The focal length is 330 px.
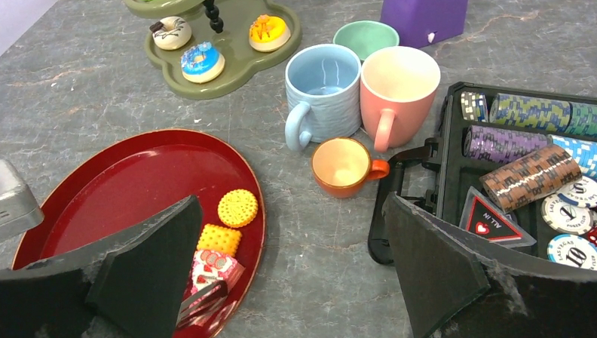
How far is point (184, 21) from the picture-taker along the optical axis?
57.5 cm

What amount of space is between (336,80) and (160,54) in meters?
0.331

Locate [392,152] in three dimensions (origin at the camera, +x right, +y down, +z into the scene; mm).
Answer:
(119, -21, 412)

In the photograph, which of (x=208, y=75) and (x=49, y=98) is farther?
(x=49, y=98)

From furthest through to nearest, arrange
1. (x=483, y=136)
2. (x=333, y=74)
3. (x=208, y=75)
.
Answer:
(x=208, y=75) → (x=333, y=74) → (x=483, y=136)

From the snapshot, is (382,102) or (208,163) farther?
(208,163)

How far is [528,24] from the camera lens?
0.502 metres

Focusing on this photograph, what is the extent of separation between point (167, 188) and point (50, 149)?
0.230 m

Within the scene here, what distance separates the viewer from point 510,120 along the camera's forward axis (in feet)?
1.152

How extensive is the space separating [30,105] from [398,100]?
0.613 meters

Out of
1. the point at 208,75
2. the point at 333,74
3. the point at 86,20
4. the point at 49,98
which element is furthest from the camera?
the point at 86,20

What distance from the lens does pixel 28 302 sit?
0.173 feet

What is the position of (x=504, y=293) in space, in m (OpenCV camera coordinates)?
(0.041, 0.025, 0.065)

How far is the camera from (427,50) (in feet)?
1.640

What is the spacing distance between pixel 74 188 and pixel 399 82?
0.443m

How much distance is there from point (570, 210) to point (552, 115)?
105mm

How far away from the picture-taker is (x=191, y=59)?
507 millimetres

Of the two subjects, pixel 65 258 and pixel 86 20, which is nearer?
pixel 65 258

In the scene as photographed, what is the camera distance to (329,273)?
348 millimetres

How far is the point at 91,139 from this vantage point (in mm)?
495

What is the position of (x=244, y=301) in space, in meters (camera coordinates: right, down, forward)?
(-0.057, 0.140, 0.345)

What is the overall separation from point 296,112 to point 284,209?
0.382 feet

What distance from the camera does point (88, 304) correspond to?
6.8cm
